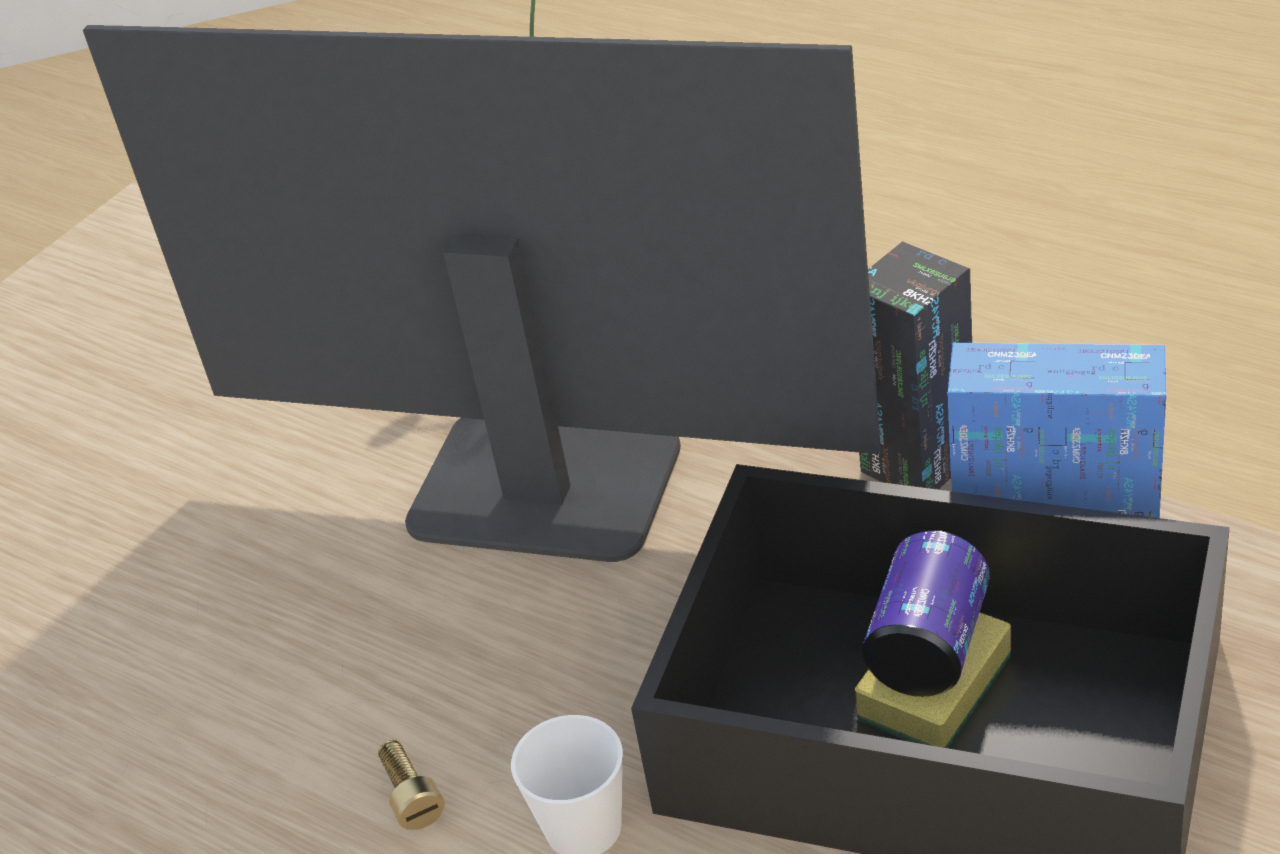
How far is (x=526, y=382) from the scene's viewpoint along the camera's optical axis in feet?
5.343

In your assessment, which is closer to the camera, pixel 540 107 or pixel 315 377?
pixel 540 107

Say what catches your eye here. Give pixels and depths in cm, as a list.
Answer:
- cup (572, 773): 146.4 cm
- monitor (515, 251): 155.7 cm

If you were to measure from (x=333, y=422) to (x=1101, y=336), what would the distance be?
1.329 m

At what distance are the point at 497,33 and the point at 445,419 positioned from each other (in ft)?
6.494

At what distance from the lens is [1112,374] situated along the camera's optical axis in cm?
148.1

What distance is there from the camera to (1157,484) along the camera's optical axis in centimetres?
151.4

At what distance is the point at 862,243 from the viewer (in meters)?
1.471

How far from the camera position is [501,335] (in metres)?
1.601

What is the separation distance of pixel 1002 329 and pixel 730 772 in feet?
5.088

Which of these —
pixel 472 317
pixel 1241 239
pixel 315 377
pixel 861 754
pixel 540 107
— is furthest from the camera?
pixel 1241 239

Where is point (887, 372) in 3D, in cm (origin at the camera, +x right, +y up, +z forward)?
(20.3, 4.5, 160.4)

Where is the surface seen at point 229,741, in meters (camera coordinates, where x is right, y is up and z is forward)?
(-0.330, -0.253, 1.573)

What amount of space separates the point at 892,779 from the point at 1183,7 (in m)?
2.428

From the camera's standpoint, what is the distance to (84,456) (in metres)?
1.873

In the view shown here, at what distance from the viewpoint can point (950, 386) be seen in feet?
4.905

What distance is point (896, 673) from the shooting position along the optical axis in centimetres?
144.4

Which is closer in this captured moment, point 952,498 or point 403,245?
point 952,498
